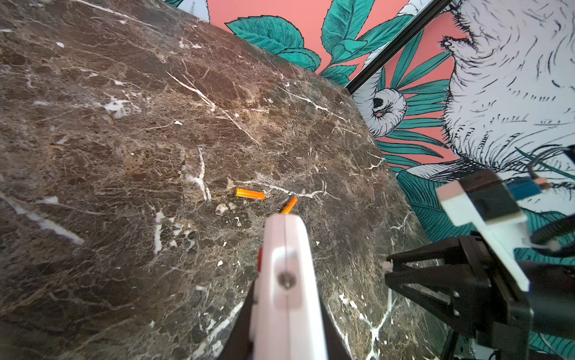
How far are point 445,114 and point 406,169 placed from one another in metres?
0.189

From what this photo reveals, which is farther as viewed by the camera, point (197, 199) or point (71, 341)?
point (197, 199)

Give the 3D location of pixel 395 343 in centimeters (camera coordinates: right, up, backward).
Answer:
(18.6, -25.7, -32.7)

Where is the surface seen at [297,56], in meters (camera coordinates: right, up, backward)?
(0.051, 0.338, -0.624)

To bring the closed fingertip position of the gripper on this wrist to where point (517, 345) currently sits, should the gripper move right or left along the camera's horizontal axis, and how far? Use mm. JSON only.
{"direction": "right", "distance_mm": 192}

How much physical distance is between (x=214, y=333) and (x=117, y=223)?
0.131m

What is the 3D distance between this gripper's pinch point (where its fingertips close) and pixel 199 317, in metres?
0.143

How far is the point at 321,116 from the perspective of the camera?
536 mm

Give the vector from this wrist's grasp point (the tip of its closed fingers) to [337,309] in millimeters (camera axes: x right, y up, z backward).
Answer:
(80, -130, -193)

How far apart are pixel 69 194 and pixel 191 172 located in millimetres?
105

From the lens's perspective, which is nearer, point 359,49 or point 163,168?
point 163,168

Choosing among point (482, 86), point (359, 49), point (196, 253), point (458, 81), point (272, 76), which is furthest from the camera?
point (359, 49)

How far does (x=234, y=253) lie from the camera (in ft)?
0.774

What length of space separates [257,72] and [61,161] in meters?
0.358

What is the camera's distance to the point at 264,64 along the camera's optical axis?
48.0 centimetres

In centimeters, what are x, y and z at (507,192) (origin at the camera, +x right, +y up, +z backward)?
(18.1, -1.4, -16.1)

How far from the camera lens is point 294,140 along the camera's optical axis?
1.358ft

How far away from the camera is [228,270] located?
224mm

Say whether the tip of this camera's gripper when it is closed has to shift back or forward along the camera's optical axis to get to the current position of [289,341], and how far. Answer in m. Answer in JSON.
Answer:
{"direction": "back", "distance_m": 0.049}

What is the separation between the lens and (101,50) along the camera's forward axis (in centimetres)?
24.9

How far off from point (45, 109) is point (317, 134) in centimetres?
42.5

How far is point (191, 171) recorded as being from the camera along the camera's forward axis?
0.249 metres

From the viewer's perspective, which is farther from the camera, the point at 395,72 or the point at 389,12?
the point at 395,72

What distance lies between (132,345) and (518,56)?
896 mm

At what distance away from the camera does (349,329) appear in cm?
28.4

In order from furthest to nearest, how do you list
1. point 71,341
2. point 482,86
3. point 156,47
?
point 482,86 > point 156,47 > point 71,341

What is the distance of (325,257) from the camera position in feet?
1.046
